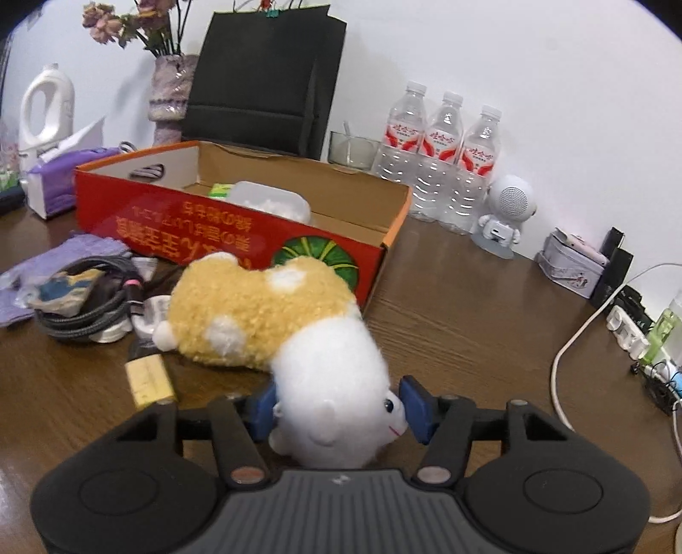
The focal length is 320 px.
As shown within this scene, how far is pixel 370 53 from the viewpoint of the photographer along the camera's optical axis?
0.427 metres

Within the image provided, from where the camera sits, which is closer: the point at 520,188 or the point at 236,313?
the point at 236,313

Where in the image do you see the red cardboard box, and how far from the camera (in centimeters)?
(239, 239), 20.3 centimeters

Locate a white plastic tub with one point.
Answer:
(273, 205)

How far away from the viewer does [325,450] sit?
10.8 cm

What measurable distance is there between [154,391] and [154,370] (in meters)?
0.014

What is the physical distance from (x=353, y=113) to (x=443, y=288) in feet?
1.268

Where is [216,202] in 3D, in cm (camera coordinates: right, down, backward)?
(-8.4, -7.0, -19.2)

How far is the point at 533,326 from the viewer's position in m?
0.301

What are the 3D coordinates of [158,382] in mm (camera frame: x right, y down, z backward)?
(-94, 39, -139)

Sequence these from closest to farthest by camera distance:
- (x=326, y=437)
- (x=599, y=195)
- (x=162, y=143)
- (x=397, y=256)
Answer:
(x=326, y=437) → (x=397, y=256) → (x=599, y=195) → (x=162, y=143)

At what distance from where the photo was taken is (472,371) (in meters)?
0.221

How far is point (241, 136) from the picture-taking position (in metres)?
0.462

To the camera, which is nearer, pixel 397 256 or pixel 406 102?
pixel 397 256

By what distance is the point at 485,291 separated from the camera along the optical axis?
1.119 ft

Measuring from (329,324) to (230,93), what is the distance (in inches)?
20.13

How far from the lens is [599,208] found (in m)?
0.418

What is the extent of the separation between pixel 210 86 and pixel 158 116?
0.479ft

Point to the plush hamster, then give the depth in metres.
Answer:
(299, 341), 0.131 metres

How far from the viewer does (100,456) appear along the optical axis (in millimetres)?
50
